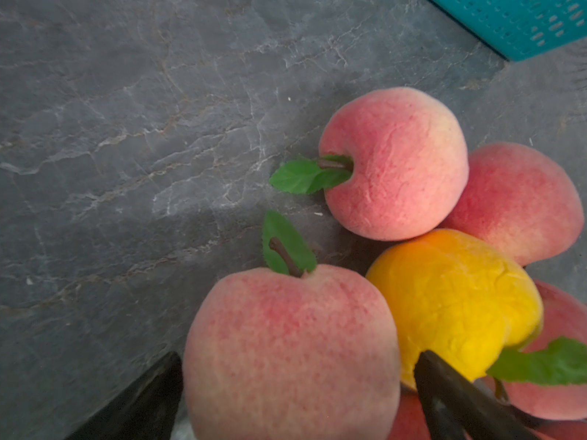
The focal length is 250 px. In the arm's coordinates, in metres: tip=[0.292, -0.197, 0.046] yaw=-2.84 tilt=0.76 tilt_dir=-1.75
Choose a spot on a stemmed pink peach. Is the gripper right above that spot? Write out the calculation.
Stemmed pink peach: pixel (291, 351)
Spot straight below the gripper: (298, 361)
Gap right in the image ≈ -0.014 m
Gap up in the image ≈ 0.012 m
Image right, in the arm's axes = (cos(yaw), sin(yaw)) = (cos(-2.84), sin(-2.84)) = (-0.955, -0.297)
Image up, in the arm's axes = (-sin(yaw), cos(yaw)) = (0.297, -0.955)
Move = gap right · image right + gap up · image up = -0.014 · (-0.955, -0.297) + 0.012 · (0.297, -0.955) = (0.017, -0.007) m
New position = tip + move = (0.292, -0.197) + (0.017, -0.007) = (0.309, -0.204) m
Length of the move = √(0.017² + (-0.007)²) = 0.018 m
Lined up (within 0.02 m)? 0.018 < 0.02, so yes
